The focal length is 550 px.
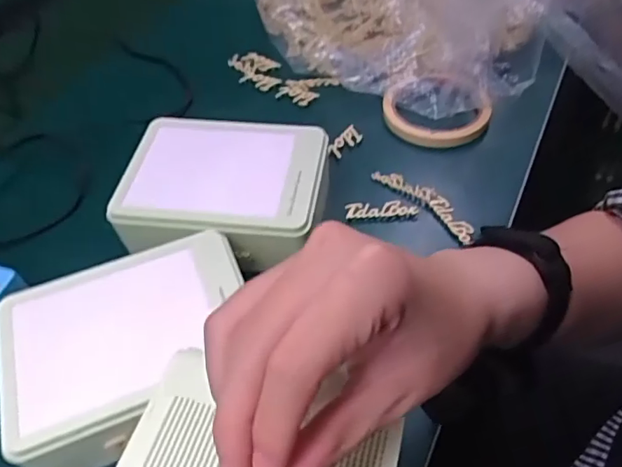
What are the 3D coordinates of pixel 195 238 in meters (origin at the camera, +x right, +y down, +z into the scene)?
(-0.074, 0.003, 0.361)

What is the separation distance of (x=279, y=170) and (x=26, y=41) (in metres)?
0.355

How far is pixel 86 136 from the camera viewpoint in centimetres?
50.2

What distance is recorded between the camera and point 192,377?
0.243 m

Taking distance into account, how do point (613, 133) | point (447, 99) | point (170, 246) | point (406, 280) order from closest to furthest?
point (406, 280)
point (170, 246)
point (447, 99)
point (613, 133)

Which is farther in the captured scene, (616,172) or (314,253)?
(616,172)

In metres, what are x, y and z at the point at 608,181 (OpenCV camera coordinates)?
(0.550, -0.096, 0.987)

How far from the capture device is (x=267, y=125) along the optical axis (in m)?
0.418

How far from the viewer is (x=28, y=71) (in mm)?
534

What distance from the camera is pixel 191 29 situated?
696mm

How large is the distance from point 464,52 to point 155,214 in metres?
0.344

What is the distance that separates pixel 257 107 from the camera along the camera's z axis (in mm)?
529

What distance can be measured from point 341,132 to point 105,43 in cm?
26.9

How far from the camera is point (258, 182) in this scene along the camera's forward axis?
1.435 feet

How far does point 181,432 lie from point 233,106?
1.204 feet

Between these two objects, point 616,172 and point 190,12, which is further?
point 616,172

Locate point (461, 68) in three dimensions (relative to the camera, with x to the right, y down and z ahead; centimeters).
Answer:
(13.0, -14.2, 46.9)

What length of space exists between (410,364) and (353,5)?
522mm

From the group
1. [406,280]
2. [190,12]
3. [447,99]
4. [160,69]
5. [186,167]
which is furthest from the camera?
[190,12]

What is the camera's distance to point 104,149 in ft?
1.651

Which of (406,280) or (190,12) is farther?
(190,12)

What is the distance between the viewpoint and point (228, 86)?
555mm

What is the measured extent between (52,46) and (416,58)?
341mm
